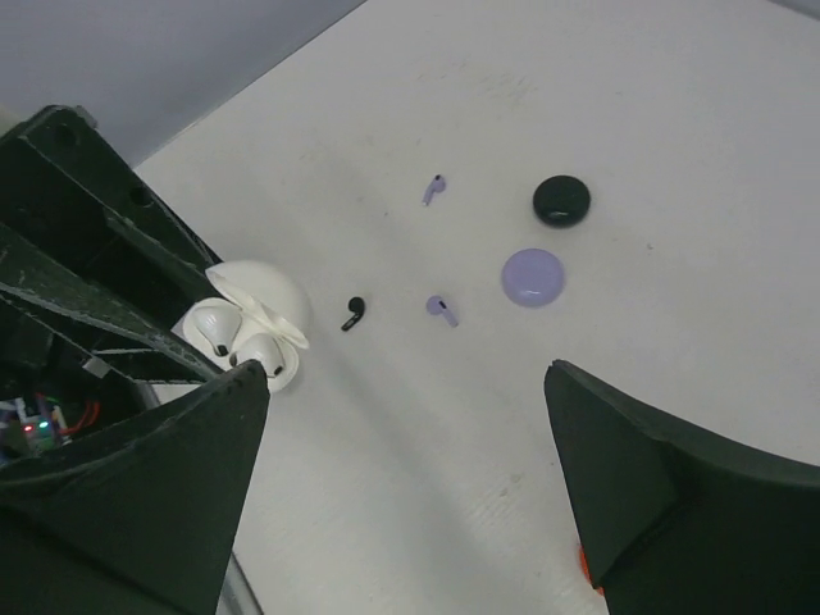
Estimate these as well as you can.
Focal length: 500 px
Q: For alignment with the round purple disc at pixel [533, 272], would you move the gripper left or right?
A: right
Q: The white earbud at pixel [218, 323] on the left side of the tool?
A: yes
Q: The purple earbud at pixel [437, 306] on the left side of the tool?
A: no
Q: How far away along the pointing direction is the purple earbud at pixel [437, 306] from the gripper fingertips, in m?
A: 0.186 m
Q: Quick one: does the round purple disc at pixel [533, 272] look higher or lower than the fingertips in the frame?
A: higher
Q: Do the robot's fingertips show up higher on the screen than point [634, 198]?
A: no
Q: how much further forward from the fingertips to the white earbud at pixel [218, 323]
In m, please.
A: 0.025 m
